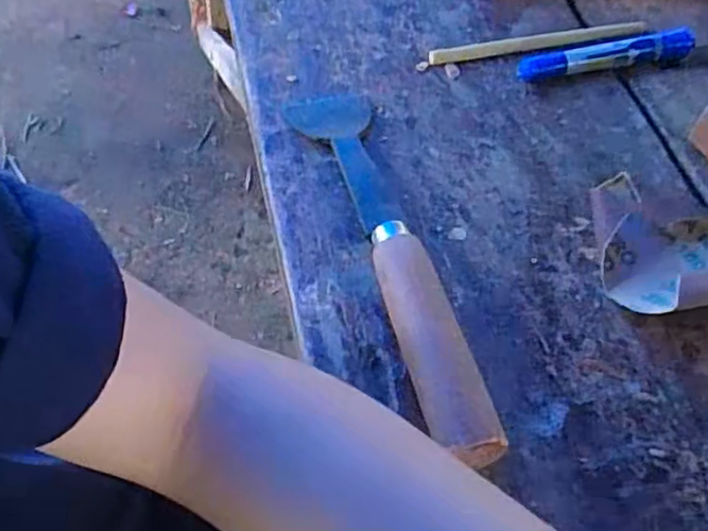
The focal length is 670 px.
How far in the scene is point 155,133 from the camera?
145.1 centimetres

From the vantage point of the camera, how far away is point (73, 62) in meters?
1.558

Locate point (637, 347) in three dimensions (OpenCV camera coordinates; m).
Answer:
(0.153, 0.044, 0.351)

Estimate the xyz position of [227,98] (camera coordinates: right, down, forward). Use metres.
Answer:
(-0.258, -0.343, 1.390)

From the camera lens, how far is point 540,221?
401mm

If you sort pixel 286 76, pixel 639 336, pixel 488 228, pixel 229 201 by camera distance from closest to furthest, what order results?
pixel 639 336, pixel 488 228, pixel 286 76, pixel 229 201

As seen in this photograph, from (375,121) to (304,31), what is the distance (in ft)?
0.362

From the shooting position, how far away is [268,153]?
1.401 ft

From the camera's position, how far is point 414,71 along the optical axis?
47.5 centimetres

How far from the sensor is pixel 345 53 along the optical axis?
0.486 meters

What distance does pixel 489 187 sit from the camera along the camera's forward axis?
16.38 inches

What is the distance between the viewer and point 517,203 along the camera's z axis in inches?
16.06

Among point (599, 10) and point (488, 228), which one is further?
point (599, 10)

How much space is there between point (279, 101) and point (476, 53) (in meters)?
0.150

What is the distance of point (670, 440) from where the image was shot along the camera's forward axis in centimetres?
32.3

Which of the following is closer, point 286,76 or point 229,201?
point 286,76

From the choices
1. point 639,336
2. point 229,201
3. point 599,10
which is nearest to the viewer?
point 639,336

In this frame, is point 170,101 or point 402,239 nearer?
point 402,239

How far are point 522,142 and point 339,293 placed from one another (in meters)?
0.168

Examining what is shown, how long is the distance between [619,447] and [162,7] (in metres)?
1.601

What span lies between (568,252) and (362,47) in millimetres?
219

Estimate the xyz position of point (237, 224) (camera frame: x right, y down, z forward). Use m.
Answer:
(-0.225, -0.079, 1.313)

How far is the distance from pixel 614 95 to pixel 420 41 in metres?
0.145
